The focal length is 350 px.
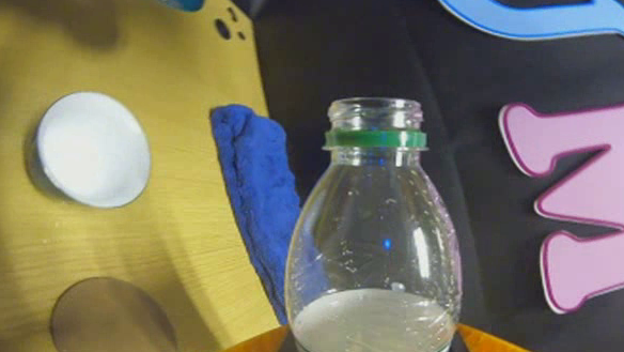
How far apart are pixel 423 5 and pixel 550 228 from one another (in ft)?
1.451

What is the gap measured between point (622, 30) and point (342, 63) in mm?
509

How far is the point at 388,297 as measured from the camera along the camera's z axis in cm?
9.5

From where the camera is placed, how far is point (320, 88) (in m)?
0.605

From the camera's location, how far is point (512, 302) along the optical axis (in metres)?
0.429

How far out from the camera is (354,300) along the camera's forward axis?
0.319 ft

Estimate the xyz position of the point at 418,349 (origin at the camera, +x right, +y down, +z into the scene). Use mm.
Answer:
(33, 65, 94)

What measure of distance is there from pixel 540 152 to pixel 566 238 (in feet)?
0.507

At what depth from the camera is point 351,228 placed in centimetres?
10.0

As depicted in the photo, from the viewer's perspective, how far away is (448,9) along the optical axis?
1.467 ft

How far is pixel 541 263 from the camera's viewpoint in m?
0.410

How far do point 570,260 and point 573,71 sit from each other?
1.116ft

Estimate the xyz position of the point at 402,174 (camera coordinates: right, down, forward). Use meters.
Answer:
(0.028, -0.001, 0.103)

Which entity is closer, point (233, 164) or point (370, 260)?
point (370, 260)

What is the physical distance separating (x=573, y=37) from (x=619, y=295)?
489mm

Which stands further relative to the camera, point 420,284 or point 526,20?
point 526,20

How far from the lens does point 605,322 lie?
0.353 metres

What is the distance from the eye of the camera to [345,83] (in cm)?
58.4

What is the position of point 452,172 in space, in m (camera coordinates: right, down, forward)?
(0.208, -0.008, 0.475)

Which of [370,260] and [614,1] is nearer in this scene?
[370,260]

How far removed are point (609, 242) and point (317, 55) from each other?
60.3 cm
